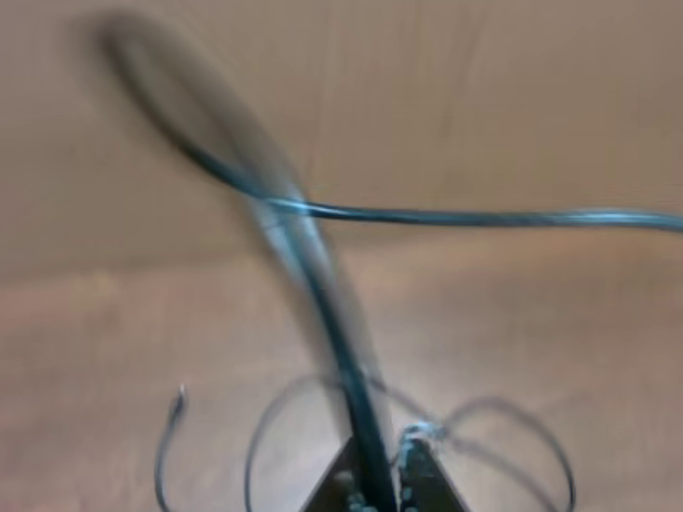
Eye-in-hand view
From the look of it, pixel 464,77 is 53.6 centimetres from the camera.
From the lens, pixel 491,405 is about 59.8 centimetres away.
The distance from the camera to pixel 159,459 is 53.7 centimetres.
The camera is separated from pixel 82,362 by 58.7 centimetres.
From the viewpoint of this photo, pixel 143,7 is 42.6 centimetres away.
Pixel 375,296 lies at roughly 66.7 centimetres from the camera.
The depth at pixel 159,188 is 57.8 centimetres.
